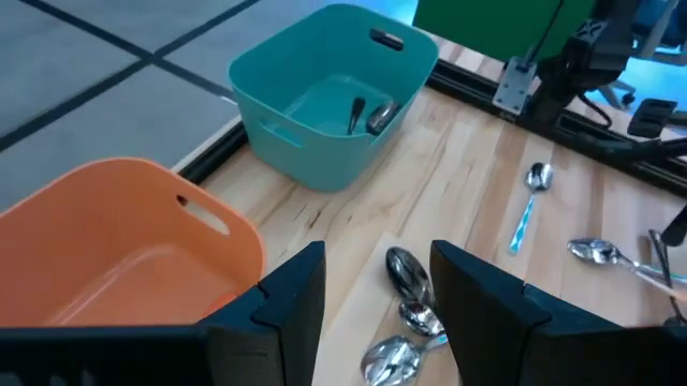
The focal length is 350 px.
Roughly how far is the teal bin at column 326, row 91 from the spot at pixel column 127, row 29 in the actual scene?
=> Around 197.0 cm
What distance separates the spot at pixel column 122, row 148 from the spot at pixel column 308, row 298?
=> Around 164.4 cm
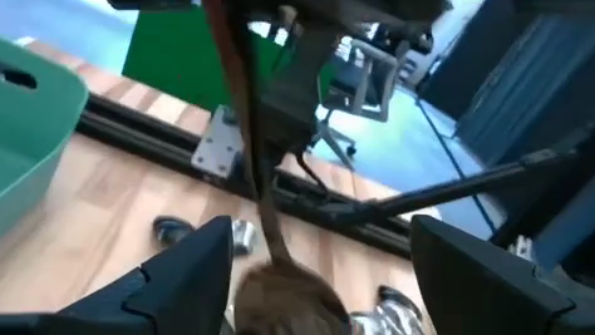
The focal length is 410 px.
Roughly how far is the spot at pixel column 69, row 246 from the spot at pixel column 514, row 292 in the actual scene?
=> Around 38.8 cm
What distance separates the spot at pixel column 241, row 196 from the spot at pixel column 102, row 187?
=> Around 17.1 cm
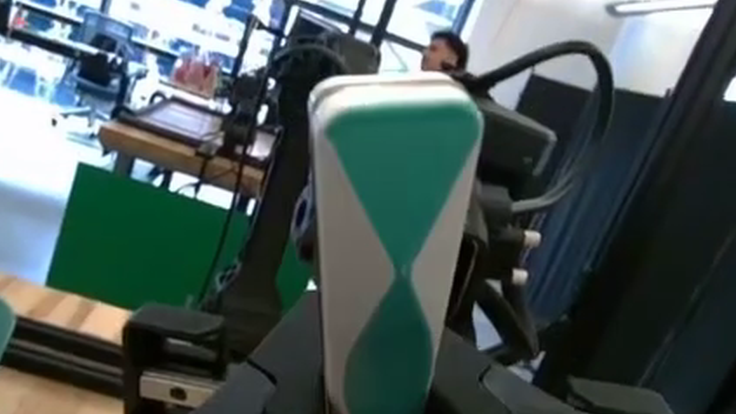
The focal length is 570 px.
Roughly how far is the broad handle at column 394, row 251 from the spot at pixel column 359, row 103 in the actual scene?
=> Around 1.7 cm
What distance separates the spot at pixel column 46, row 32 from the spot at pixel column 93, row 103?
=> Around 62.2 cm
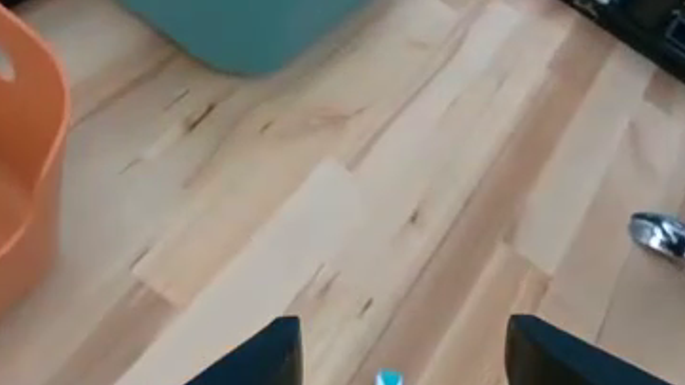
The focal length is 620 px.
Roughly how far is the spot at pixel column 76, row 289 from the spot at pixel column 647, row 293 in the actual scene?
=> Around 38.0 cm
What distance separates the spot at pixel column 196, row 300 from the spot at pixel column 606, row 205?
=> Around 31.7 cm
